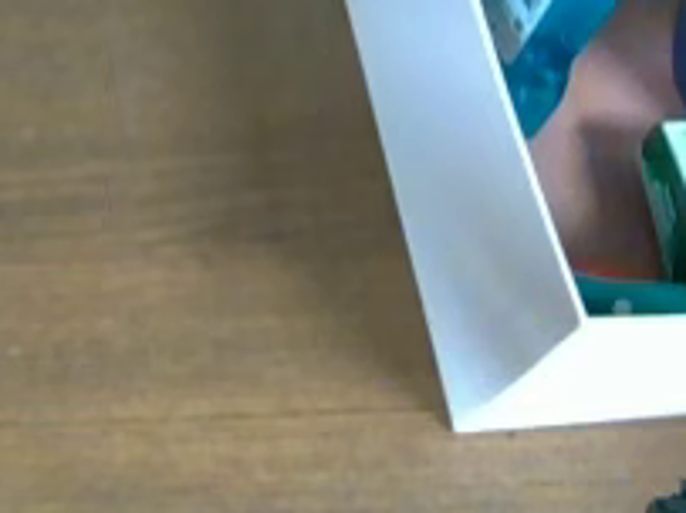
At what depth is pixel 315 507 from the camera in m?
0.352

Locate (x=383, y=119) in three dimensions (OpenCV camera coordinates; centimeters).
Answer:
(1.3, -5.0, 41.3)

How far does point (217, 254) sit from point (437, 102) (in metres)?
0.089

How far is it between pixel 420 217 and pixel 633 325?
0.109 meters

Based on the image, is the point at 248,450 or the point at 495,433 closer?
the point at 248,450

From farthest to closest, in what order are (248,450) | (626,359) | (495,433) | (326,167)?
(326,167), (495,433), (248,450), (626,359)

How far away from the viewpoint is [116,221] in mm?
376

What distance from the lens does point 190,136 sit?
0.398 meters

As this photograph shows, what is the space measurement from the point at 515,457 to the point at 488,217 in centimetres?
8.8

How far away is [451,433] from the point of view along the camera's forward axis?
14.75 inches

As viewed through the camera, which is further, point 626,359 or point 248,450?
point 248,450

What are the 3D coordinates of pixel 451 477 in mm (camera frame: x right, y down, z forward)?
(32, 70, 369)

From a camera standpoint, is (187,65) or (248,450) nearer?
(248,450)

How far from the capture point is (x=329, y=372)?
373mm

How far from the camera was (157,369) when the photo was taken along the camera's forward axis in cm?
35.7

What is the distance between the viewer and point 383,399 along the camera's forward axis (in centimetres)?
37.4

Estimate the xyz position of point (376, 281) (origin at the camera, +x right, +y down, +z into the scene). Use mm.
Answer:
(10, 8, 392)

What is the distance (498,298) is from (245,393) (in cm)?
8.6

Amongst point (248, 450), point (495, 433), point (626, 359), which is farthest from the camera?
point (495, 433)

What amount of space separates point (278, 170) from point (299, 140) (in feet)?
0.051

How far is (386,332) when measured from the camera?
384mm

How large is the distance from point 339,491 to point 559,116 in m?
0.175

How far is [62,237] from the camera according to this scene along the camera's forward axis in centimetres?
36.8
